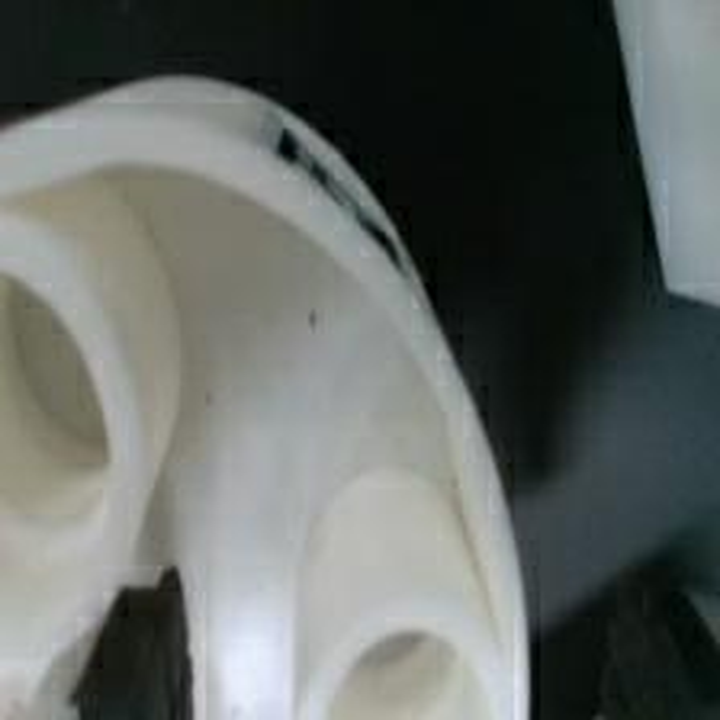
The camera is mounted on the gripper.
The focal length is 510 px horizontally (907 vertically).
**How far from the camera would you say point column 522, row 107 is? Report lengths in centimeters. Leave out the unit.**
8.6

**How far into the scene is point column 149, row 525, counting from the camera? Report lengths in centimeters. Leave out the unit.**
8.7

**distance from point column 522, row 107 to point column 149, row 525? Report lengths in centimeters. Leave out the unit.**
7.5

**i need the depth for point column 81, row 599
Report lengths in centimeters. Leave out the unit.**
7.0

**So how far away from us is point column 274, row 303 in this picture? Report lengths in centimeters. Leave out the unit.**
8.0

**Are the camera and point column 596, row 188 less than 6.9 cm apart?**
no

